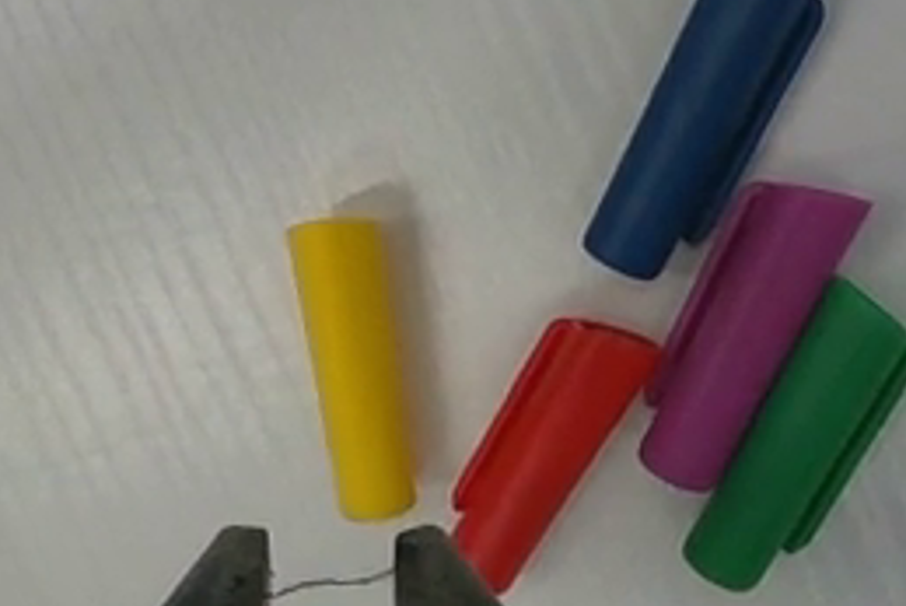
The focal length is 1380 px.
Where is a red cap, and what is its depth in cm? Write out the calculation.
Location: (578, 383)
Edge pixels: (497, 415), (581, 471)
Size in pixels = √((581 − 497)² + (471 − 415)²) = 101 px
Actual size ≈ 1.4 cm
Distance from the camera = focal length × actual size / size in pixels = 1380 × 1.4 / 101 = 19.1 cm
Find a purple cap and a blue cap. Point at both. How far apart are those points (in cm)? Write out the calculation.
Purple cap: at (781, 243), depth ≈ 16.4 cm
Blue cap: at (757, 15), depth ≈ 15.8 cm
Gap in the image plane ≈ 2.6 cm
Depth gap = 16.4 − 15.8 = 0.6 cm
Straight-line distance = √(gap in the image plane² + depth gap²) = √(2.6² + 0.6²) = 2.7 cm
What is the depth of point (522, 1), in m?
0.174
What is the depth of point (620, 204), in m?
0.170
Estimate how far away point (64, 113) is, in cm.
19.9
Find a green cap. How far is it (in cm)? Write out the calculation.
Location: (851, 366)
Edge pixels: (729, 586), (881, 310)
Size in pixels = √((881 − 729)² + (586 − 310)²) = 315 px
Actual size ≈ 4.0 cm
Distance from the camera = focal length × actual size / size in pixels = 1380 × 4.0 / 315 = 17.5 cm
